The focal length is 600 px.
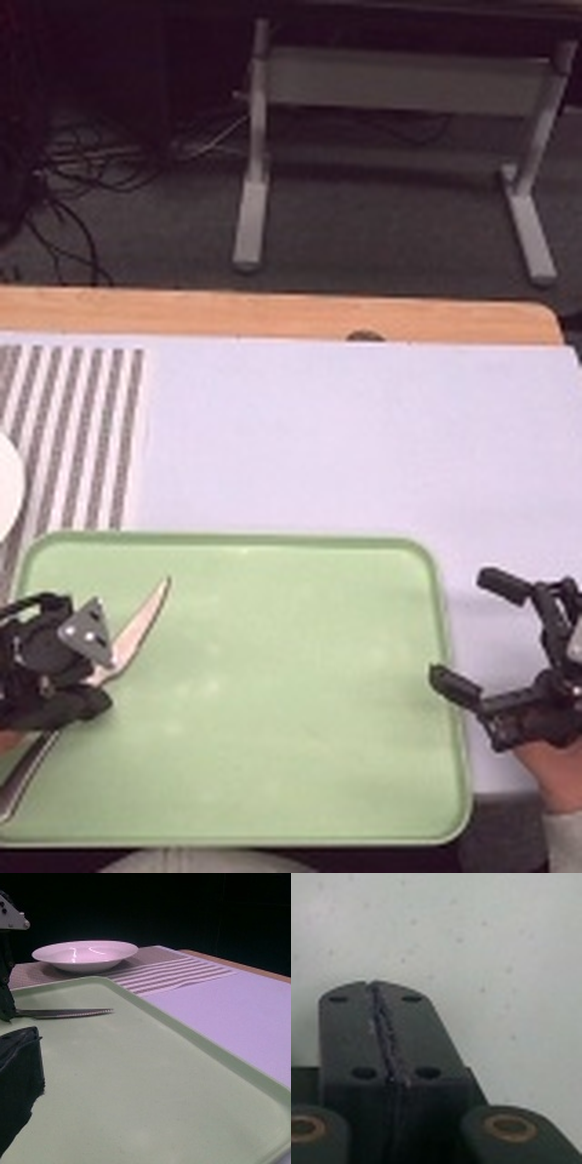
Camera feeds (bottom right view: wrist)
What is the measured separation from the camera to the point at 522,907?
121mm

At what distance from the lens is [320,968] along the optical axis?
0.363ft

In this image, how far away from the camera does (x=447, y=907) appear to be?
11.7cm

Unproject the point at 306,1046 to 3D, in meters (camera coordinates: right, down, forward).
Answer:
(-0.024, 0.005, 0.108)

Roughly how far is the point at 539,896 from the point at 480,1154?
6.5cm

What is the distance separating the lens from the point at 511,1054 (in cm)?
11.8

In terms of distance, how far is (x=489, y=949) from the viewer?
0.119 metres

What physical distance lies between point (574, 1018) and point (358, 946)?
44mm

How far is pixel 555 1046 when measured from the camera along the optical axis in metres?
0.120

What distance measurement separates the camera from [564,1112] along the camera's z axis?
120 millimetres

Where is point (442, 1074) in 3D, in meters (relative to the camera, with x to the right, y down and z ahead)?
(0.000, 0.007, 0.082)

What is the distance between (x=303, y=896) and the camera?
111mm

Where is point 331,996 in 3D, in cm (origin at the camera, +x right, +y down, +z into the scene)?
(-1.9, -0.4, 10.9)

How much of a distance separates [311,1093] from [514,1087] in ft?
0.152

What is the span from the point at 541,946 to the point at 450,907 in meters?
0.019

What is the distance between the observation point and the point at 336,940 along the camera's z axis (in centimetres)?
11.2
